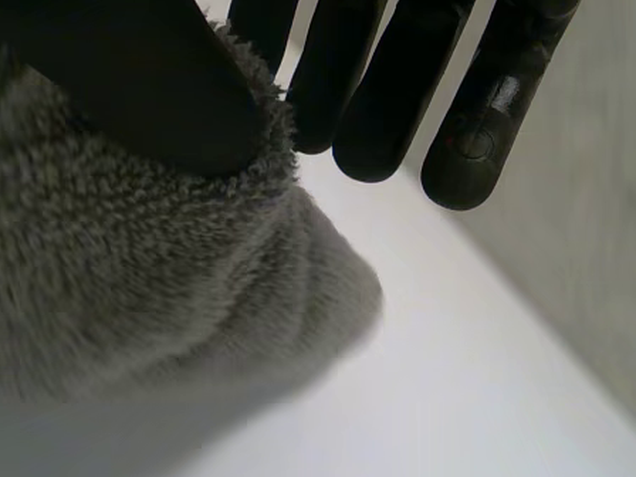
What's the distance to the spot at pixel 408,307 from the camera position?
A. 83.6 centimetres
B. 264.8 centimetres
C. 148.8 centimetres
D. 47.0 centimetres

D

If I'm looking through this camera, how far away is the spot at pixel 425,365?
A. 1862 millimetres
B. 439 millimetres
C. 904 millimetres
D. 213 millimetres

B

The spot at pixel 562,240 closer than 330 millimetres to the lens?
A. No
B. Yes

A

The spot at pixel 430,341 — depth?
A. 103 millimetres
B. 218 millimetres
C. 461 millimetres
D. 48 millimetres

C

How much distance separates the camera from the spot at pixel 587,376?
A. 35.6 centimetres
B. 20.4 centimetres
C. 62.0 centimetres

C

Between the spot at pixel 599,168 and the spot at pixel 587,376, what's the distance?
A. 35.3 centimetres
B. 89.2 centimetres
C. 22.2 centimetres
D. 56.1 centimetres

C

